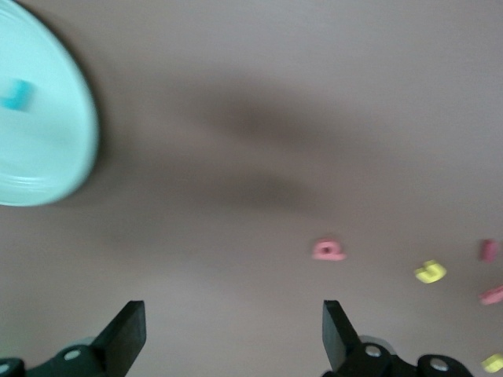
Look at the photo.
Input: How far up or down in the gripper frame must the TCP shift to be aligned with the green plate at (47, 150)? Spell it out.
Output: Up nine centimetres
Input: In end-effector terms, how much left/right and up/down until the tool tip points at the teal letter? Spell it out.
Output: Left twenty centimetres, up fourteen centimetres
